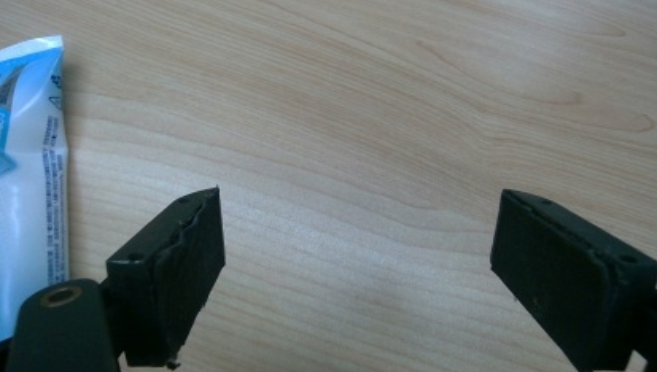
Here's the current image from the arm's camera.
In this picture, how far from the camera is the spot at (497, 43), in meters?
Roughly 0.203 meters from the viewpoint.
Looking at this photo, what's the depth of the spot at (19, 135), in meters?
About 0.141 meters from the camera.
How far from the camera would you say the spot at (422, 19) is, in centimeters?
20.6 centimeters from the camera.
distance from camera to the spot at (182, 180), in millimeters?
The camera is 160 millimeters from the spot at (182, 180).
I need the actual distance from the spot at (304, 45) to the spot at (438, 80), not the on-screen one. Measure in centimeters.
7.7 centimeters
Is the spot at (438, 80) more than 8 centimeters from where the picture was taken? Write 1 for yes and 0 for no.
1
